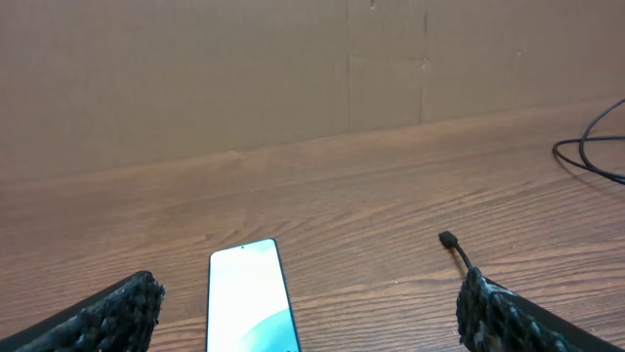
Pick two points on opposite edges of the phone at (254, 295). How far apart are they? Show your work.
Physical size: about 7.8 cm
Opposite edges: (208, 295), (287, 295)
Size in pixels = 287 - 208 = 79 px
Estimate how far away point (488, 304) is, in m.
0.08
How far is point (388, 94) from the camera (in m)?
0.62
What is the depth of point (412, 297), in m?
0.29
